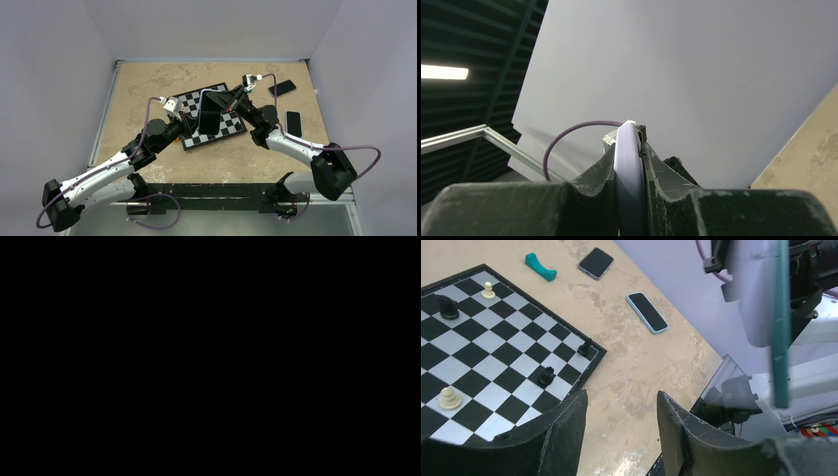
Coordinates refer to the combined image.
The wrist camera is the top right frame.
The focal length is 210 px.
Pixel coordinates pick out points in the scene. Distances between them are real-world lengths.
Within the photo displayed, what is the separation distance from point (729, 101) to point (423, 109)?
2.35m

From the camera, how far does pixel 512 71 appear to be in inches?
97.56

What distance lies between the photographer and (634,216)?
9.2 centimetres

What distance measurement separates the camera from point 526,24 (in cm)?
234.1

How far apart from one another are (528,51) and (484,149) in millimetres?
1459

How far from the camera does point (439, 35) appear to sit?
1.66 metres

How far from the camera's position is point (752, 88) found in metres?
0.65

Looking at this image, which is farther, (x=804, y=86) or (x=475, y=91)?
(x=475, y=91)

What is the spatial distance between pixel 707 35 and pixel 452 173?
3183 millimetres

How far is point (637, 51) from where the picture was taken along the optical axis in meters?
0.70

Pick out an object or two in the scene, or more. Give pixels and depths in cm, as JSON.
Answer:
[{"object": "pale wall", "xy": [696, 69], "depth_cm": 67.3}]

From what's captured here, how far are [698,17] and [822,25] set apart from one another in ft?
1.08

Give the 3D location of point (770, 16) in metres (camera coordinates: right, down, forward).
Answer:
(0.385, -0.295, 0.595)

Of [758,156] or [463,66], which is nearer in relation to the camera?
[758,156]

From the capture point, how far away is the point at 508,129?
292.7 cm

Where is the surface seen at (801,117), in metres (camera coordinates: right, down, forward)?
(0.503, -0.011, 0.630)

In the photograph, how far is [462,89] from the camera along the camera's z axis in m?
2.01

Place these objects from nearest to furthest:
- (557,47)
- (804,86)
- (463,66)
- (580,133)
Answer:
1. (804,86)
2. (557,47)
3. (580,133)
4. (463,66)
